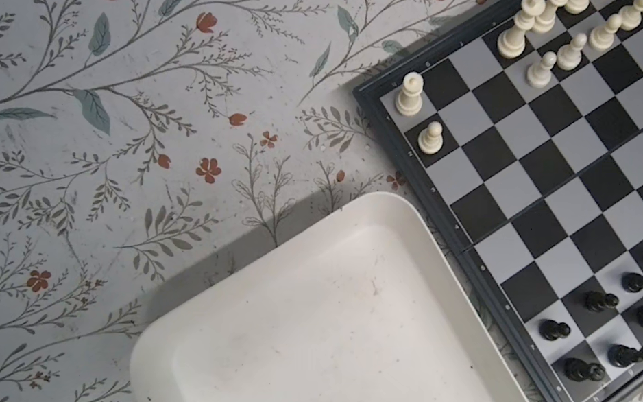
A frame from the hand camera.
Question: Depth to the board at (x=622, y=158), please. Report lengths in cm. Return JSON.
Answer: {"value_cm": 29.4}

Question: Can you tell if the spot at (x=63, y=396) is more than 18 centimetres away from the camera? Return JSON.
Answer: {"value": true}

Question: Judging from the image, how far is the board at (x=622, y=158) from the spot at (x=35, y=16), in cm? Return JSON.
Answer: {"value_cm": 42.0}

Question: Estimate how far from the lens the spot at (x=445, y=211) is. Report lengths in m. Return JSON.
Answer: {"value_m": 0.292}

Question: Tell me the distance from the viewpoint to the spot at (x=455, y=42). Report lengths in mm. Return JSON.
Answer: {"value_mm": 324}

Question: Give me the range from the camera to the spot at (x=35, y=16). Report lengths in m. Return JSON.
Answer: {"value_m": 0.369}

